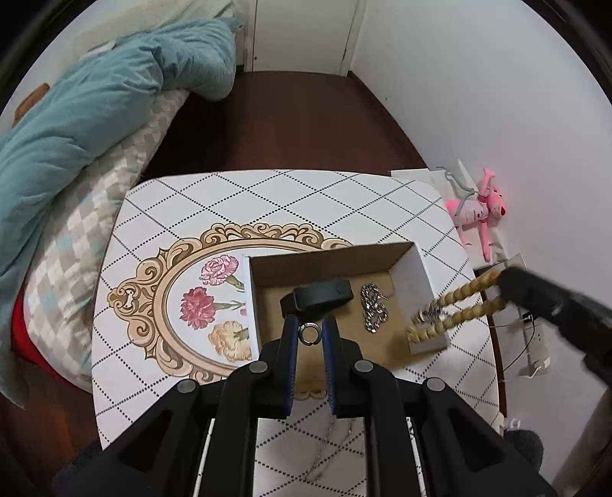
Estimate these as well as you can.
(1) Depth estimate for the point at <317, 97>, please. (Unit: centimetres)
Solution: 138.7 centimetres
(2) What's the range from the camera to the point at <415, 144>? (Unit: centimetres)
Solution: 109.6 centimetres
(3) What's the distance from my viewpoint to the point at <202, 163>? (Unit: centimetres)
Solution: 95.1 centimetres
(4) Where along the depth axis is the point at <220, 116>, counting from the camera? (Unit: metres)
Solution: 1.139 metres
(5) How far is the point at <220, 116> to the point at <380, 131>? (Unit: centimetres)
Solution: 99.2 centimetres
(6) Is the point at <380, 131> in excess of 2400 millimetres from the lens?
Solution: No
